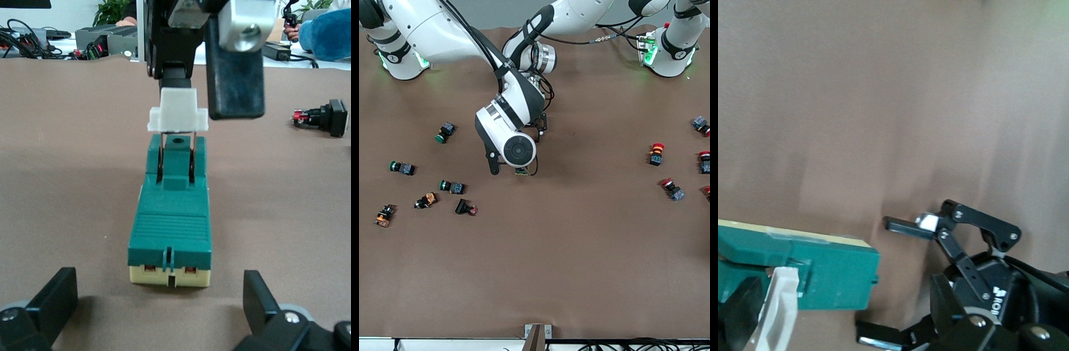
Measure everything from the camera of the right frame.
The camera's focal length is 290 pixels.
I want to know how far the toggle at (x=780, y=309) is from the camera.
12.6 cm.

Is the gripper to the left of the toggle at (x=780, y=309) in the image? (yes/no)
No.

